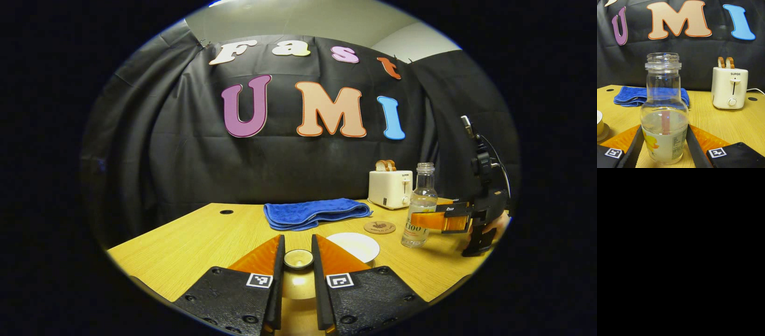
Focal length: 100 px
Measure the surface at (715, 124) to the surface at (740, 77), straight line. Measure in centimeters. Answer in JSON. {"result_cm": 19.1}
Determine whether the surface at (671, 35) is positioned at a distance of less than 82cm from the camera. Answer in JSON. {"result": true}
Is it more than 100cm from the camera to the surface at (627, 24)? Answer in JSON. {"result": false}
